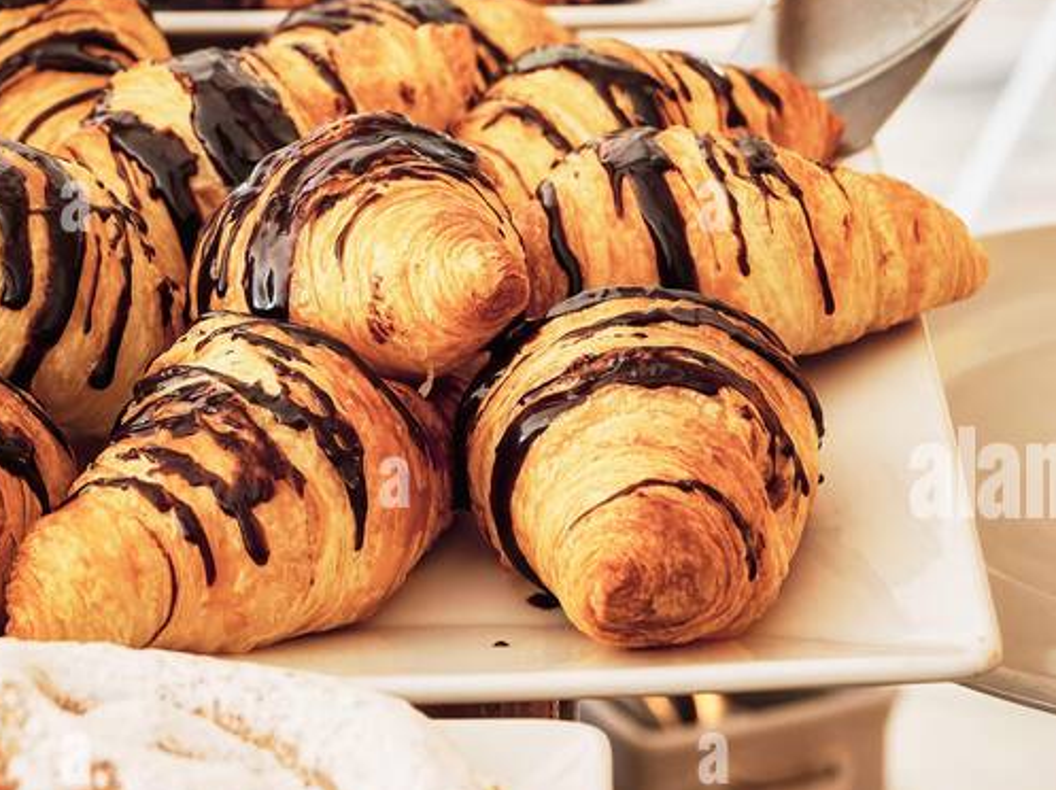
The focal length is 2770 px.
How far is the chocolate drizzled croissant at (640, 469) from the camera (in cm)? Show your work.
Endpoints: (458, 469), (819, 469)
Physical size ≈ 10.8 cm
Size in pixels = 819 − 458 = 361 px
Depth = focal length × physical size ÷ size in pixels = 2770 × 10.8 ÷ 361 = 82.9 cm
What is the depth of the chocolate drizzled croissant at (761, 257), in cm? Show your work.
Endpoints: (544, 177), (973, 294)
Physical size ≈ 15.1 cm
Size in pixels = √((973 − 544)² + (294 − 177)²) = 445 px
Depth = focal length × physical size ÷ size in pixels = 2770 × 15.1 ÷ 445 = 94.0 cm
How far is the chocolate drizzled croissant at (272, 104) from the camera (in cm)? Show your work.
Endpoints: (120, 201), (458, 18)
Physical size ≈ 13.8 cm
Size in pixels = √((458 − 120)² + (201 − 18)²) = 384 px
Depth = focal length × physical size ÷ size in pixels = 2770 × 13.8 ÷ 384 = 99.5 cm
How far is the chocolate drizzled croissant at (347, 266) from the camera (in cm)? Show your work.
Endpoints: (195, 257), (539, 257)
Physical size ≈ 10.8 cm
Size in pixels = 539 − 195 = 344 px
Depth = focal length × physical size ÷ size in pixels = 2770 × 10.8 ÷ 344 = 87.0 cm
